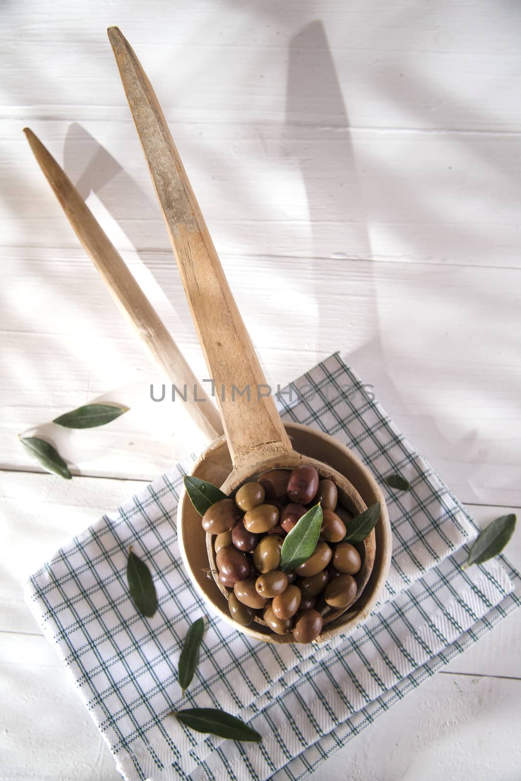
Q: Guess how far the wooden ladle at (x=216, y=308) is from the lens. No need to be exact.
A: Roughly 0.42 m
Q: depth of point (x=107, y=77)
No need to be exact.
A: Roughly 0.54 m
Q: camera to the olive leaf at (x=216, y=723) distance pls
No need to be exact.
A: Roughly 0.44 m
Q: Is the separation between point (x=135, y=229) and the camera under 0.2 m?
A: No
